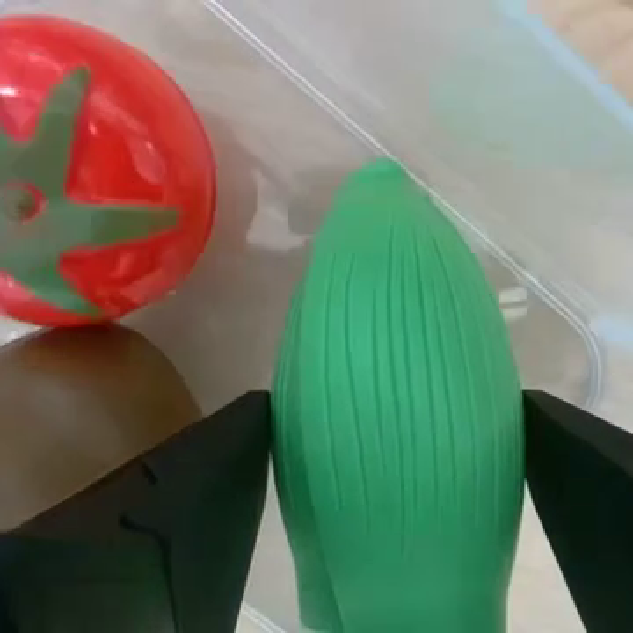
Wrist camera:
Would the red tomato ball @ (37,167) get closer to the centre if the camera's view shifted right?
no
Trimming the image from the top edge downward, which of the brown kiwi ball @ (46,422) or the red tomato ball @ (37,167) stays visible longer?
the brown kiwi ball
